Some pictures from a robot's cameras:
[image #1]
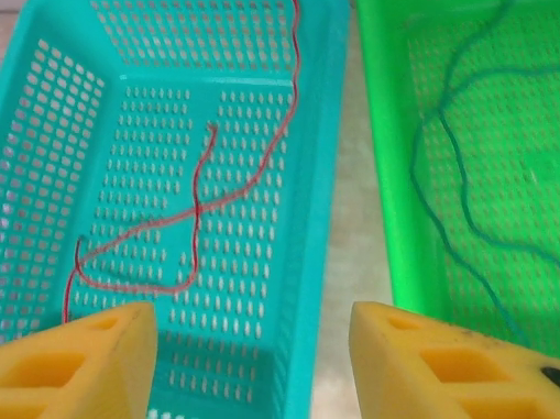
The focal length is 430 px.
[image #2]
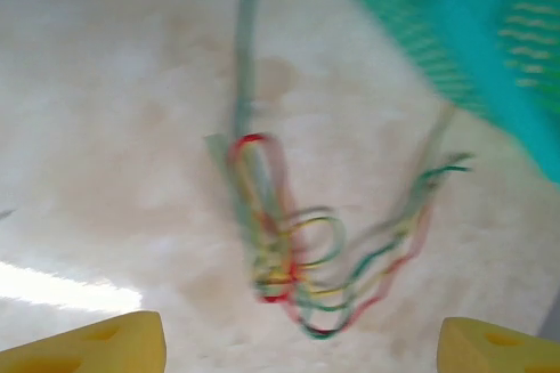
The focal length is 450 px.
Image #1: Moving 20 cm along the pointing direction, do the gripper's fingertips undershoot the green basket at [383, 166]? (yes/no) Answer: no
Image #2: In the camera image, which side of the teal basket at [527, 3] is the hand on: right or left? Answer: left
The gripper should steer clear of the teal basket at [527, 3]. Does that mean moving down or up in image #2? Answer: down
